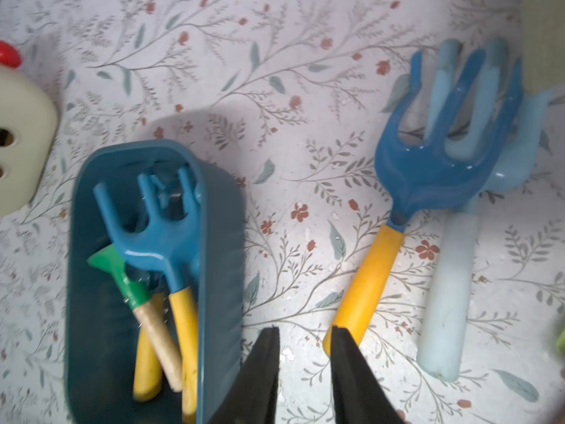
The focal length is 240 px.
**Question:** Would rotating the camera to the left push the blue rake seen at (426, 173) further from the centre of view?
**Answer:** yes

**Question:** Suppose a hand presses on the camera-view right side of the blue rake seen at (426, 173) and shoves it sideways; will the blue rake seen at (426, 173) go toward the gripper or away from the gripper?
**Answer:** toward the gripper

